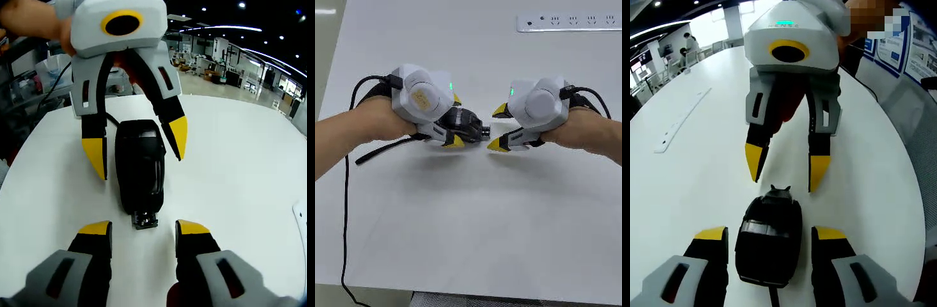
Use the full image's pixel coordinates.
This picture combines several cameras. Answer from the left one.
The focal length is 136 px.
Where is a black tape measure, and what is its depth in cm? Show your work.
Pixel: (140, 163)
Opposite edges: (117, 174), (164, 174)
Span in pixels = 164 - 117 = 47 px
Real span ~ 4.3 cm
Distance = focal length * real span / span in pixels = 136 * 4.3 / 47 = 12.4 cm
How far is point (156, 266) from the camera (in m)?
0.11
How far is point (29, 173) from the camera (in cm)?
18.6
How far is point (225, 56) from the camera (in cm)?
320.2
